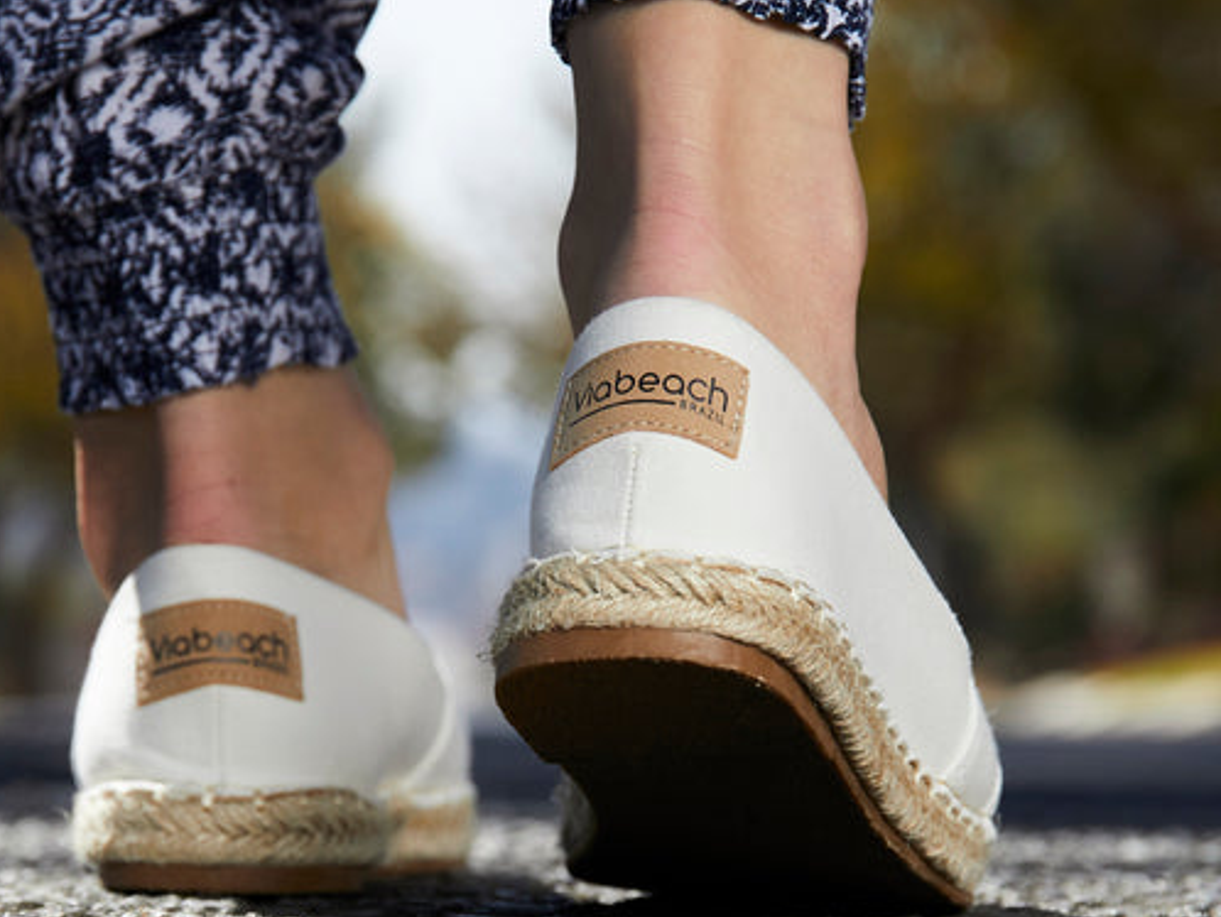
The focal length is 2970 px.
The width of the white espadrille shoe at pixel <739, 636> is 0.098 m.
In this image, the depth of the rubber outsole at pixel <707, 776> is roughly 0.666 m.
